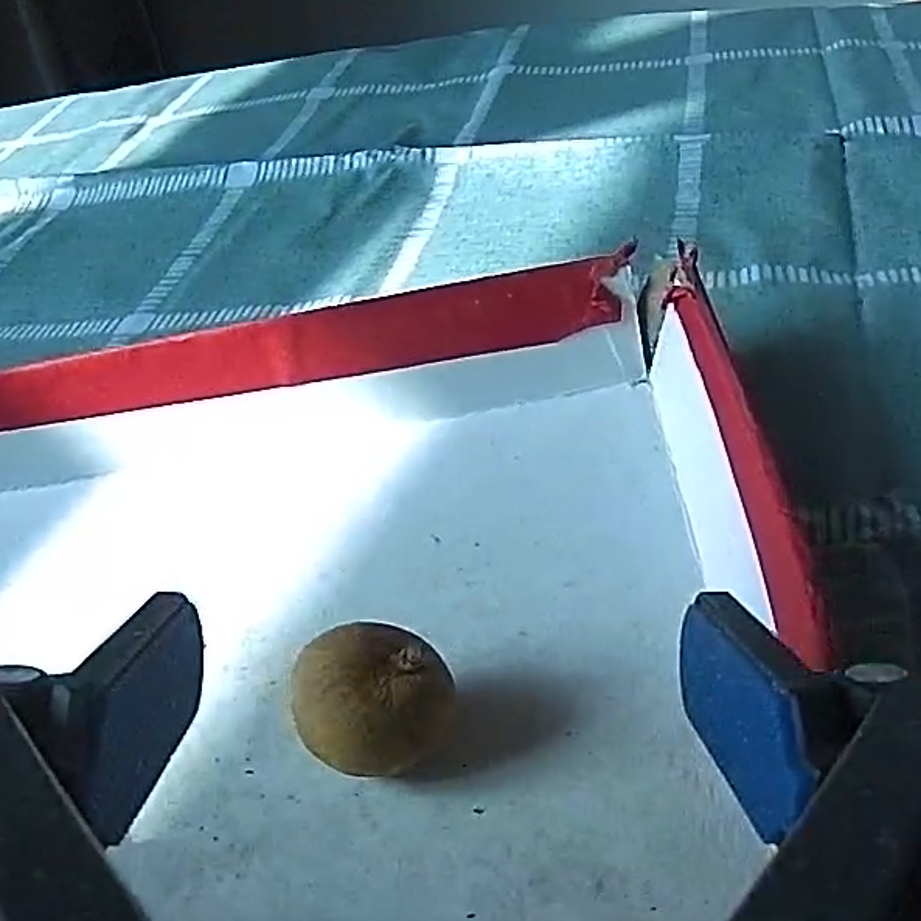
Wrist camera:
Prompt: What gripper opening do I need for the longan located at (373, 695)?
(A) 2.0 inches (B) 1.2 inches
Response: (B) 1.2 inches

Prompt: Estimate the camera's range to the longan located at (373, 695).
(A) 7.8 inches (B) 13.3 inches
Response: (A) 7.8 inches

